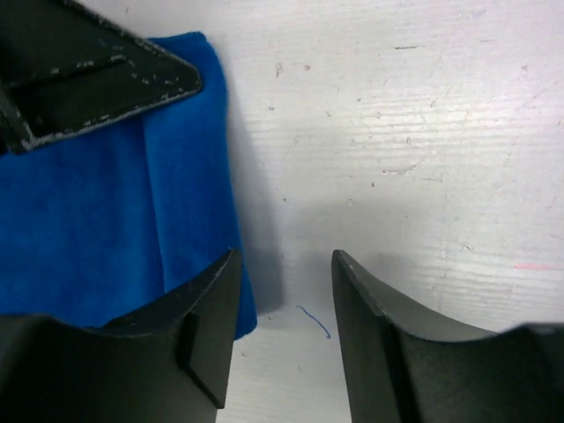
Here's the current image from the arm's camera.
- Check the distance from my fingertips to the blue cloth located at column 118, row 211.
A) 6.8 in
B) 4.3 in
- B
